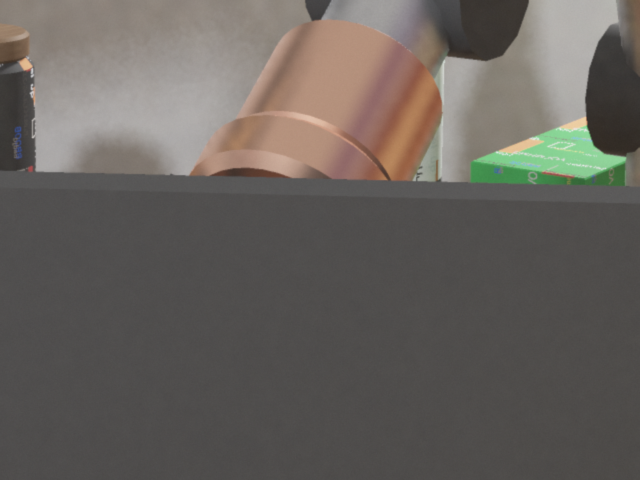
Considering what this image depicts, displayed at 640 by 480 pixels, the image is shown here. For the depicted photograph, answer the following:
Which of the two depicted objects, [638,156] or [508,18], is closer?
[508,18]

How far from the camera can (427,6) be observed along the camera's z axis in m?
1.043

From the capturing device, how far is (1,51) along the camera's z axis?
148.7 centimetres

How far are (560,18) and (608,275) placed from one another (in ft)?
3.434

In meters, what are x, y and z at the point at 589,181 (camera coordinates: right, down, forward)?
(0.146, -0.032, 1.398)

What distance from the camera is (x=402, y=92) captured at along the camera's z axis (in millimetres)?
1003

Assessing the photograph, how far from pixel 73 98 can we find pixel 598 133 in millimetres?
598

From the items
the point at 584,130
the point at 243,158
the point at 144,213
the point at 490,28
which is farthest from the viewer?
the point at 584,130

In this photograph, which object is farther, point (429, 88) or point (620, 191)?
point (429, 88)

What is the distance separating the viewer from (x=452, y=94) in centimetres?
178.3

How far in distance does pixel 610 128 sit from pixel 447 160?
0.514m

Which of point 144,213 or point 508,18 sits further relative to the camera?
point 508,18

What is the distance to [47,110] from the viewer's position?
1803 mm

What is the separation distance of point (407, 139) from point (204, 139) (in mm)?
810

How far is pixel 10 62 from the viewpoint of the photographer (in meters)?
1.495

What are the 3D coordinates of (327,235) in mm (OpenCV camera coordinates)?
(2, -1, 736)

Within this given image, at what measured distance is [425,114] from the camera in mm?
1013

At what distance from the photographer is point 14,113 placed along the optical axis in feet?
4.918

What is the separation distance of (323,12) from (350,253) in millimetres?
355

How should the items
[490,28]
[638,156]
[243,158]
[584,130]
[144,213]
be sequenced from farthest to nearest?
1. [584,130]
2. [638,156]
3. [490,28]
4. [243,158]
5. [144,213]

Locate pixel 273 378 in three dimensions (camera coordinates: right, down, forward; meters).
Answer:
(-0.014, 0.040, 0.748)

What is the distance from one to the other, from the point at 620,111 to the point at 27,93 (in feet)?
1.292

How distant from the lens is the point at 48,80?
1.798m
